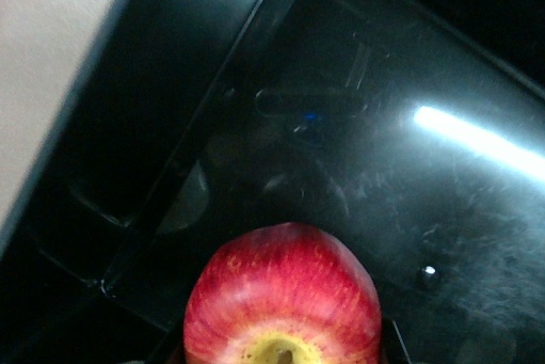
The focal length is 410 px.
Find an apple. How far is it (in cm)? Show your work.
Pixel: (282, 318)
Edges: (183, 334), (380, 334)
Size in pixels = 380 - 183 = 197 px
True size ~ 6.5 cm
Depth = focal length * true size / size in pixels = 410 * 6.5 / 197 = 13.5 cm
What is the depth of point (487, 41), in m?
0.190
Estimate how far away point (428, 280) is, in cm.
22.8
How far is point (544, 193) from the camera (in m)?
0.215
